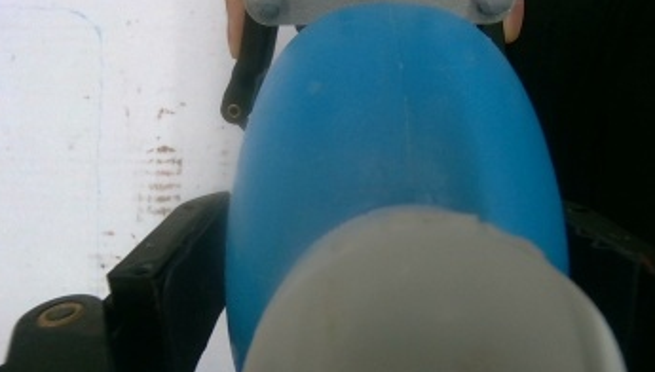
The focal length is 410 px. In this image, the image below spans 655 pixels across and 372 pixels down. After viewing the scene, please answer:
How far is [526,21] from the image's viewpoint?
44.3 centimetres

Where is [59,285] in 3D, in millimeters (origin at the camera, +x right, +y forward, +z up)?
(-253, 392, -95)

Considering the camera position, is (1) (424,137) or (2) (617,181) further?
(2) (617,181)

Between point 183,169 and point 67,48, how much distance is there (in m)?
0.150

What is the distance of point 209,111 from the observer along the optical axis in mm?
374

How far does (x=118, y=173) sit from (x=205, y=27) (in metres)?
0.155

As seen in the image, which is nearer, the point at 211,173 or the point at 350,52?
the point at 350,52

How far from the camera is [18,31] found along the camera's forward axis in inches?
14.81

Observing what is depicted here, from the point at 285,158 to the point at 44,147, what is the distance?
40.2 cm

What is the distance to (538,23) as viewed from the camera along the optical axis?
43.9 cm

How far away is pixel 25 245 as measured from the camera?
391 mm

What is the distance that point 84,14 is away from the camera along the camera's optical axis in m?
0.372

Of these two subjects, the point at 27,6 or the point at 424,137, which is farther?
the point at 27,6

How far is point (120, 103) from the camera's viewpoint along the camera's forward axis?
37.7cm

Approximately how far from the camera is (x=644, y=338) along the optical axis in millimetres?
63

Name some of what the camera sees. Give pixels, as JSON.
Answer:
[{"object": "white cap", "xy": [428, 323]}]

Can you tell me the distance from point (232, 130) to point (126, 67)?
111mm

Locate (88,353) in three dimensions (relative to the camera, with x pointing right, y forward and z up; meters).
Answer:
(-0.033, 0.056, -0.023)
